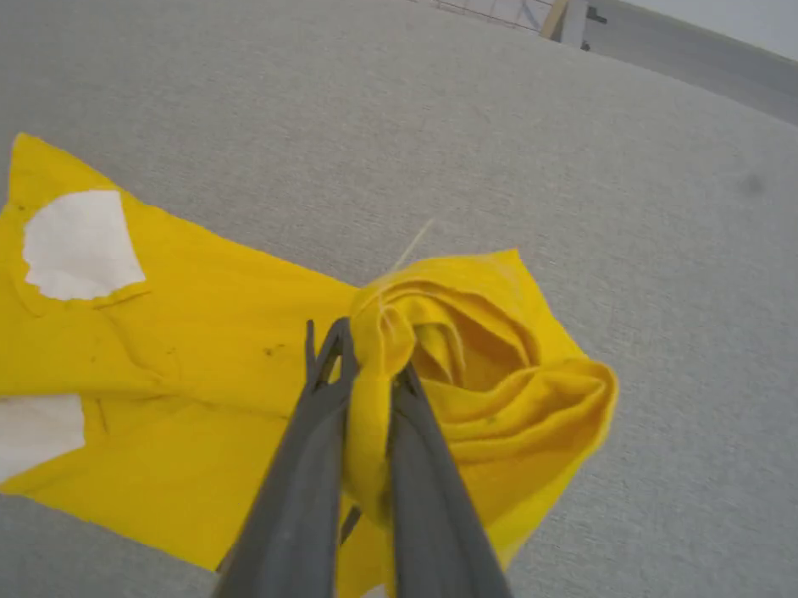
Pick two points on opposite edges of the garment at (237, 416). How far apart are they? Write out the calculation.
Actual size ≈ 15.3 cm
Edges: (202, 566), (275, 257)
Apparent size = √((275 - 202)² + (566 - 257)²) = 318 px
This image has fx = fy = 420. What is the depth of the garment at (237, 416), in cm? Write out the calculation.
Depth = focal length × actual size / apparent size = 420 × 15.3 / 318 = 20.2 cm
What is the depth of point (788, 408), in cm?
22.0
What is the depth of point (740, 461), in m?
0.208
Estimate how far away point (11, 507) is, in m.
0.200
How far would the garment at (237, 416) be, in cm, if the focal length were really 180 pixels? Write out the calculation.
Depth = focal length × actual size / apparent size = 180 × 15.3 / 318 = 8.7 cm
